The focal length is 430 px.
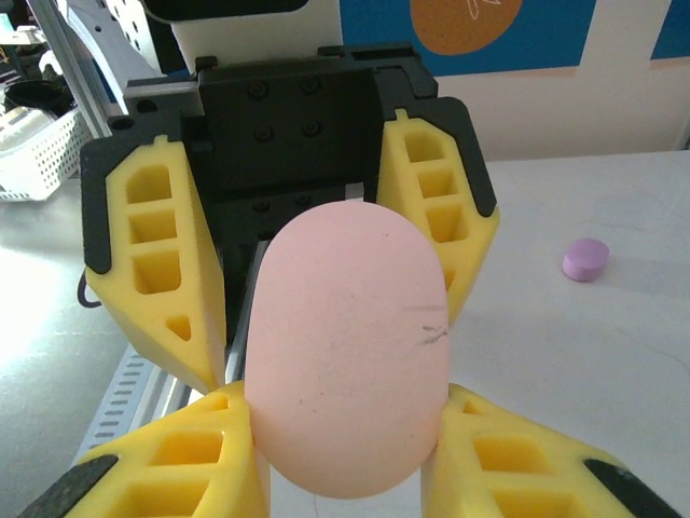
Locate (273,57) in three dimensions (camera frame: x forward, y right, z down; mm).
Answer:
(141, -23, -67)

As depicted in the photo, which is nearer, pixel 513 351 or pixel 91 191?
pixel 91 191

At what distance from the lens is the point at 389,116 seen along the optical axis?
0.122 metres

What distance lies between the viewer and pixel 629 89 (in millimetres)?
686

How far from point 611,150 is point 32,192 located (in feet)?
3.302

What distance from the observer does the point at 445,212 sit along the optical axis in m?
0.114

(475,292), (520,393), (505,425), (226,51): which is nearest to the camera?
(505,425)

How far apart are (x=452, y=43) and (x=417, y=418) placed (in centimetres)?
68.6

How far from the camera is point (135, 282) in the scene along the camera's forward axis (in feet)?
0.323

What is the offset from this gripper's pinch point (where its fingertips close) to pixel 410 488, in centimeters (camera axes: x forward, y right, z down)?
(23.9, 5.2, 14.8)

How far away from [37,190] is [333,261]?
79.8cm

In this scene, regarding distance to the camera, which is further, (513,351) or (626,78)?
(626,78)

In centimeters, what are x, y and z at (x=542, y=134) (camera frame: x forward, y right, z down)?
(73.8, 35.0, -21.8)

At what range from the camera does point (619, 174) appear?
0.651 metres

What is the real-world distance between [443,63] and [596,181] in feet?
0.978

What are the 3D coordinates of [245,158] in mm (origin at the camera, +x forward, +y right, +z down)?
(142, -33, -34)

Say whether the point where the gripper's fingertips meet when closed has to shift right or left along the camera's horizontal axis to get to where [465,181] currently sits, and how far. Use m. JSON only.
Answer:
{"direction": "right", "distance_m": 0.032}

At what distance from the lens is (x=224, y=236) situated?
159 mm

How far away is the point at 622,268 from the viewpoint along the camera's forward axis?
19.55 inches

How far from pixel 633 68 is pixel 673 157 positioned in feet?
0.512

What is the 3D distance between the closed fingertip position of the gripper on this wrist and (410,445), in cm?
2.0

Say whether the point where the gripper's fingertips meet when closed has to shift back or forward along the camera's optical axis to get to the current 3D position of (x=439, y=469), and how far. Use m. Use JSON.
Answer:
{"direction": "back", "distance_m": 0.034}

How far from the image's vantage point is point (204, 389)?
10.1 cm

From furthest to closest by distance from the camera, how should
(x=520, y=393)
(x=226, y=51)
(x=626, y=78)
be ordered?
(x=626, y=78) → (x=520, y=393) → (x=226, y=51)

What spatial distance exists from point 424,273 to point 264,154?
0.264ft

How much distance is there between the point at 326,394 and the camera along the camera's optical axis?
7.8cm

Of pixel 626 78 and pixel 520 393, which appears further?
pixel 626 78
